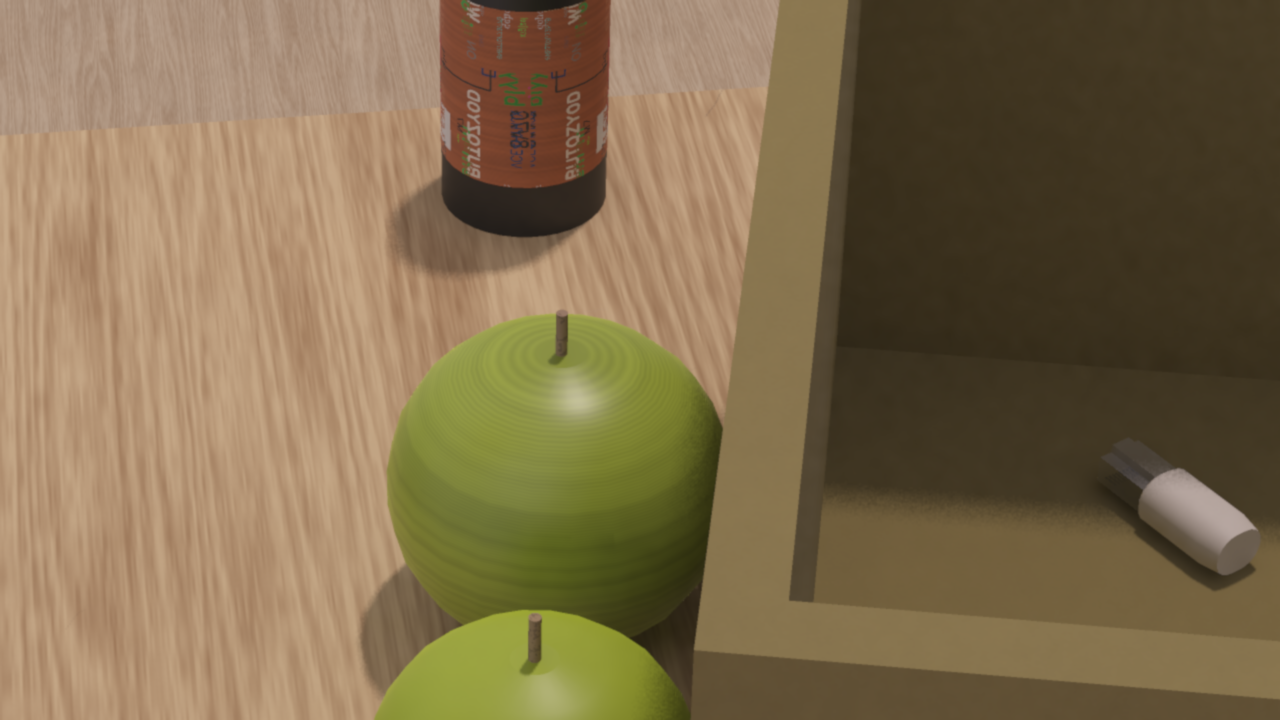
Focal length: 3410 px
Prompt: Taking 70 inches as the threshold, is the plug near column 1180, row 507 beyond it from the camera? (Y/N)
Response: N

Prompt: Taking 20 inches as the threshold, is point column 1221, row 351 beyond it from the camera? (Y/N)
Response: Y

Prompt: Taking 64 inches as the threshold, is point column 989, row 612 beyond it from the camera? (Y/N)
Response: N

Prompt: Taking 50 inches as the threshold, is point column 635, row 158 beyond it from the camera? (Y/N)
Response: N

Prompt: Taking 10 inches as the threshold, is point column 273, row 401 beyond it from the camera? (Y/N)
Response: Y

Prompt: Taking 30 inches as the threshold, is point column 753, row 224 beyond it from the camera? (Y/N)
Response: N

